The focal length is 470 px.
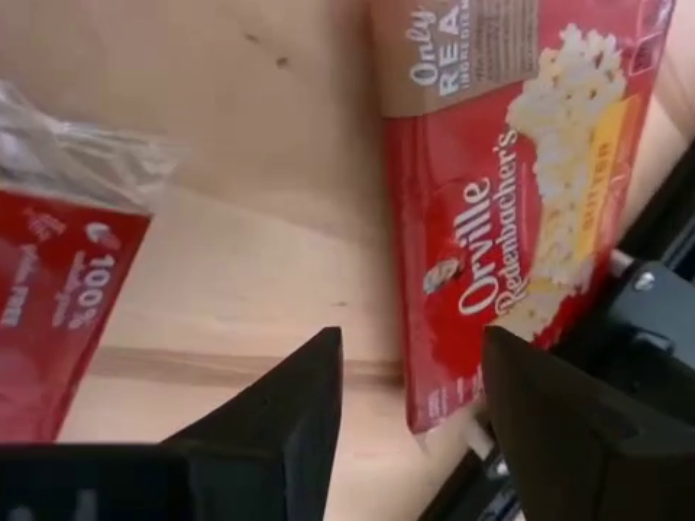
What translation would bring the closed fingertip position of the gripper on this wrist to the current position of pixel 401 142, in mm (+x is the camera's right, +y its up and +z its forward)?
(-3, 49, 11)

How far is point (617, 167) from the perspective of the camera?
167mm

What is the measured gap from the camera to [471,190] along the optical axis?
0.136 metres

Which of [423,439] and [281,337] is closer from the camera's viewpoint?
[281,337]

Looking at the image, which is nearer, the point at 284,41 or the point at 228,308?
the point at 284,41

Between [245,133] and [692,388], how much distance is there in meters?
0.197

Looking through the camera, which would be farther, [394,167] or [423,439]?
[423,439]

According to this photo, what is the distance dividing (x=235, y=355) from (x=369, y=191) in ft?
0.204

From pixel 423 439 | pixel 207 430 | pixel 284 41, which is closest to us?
pixel 207 430

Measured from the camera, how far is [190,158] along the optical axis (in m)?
0.107

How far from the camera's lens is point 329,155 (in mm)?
123

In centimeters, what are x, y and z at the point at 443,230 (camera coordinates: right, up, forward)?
(2.8, 0.9, 13.8)

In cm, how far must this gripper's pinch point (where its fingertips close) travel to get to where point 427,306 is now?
4.3

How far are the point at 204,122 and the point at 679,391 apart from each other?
0.662 feet

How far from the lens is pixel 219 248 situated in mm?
122

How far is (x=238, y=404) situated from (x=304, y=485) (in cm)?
1.6

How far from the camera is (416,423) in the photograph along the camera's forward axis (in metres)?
0.181

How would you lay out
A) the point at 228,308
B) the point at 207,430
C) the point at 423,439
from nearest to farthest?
the point at 207,430, the point at 228,308, the point at 423,439

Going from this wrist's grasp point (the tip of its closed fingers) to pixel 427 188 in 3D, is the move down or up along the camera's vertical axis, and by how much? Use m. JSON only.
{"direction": "up", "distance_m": 0.038}

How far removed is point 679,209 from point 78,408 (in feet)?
0.832

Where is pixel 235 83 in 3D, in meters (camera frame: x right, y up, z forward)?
(-0.024, 0.039, 0.104)

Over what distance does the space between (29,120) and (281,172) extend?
5.2 centimetres

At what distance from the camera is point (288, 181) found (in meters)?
0.122

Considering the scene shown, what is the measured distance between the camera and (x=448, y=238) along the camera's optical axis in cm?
14.0

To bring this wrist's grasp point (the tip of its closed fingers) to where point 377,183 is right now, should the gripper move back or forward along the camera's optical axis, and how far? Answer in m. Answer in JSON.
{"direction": "forward", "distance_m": 0.027}

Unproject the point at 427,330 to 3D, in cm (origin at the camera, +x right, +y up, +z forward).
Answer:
(2.7, -2.3, 15.6)

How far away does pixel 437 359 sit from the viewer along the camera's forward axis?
16.7 cm
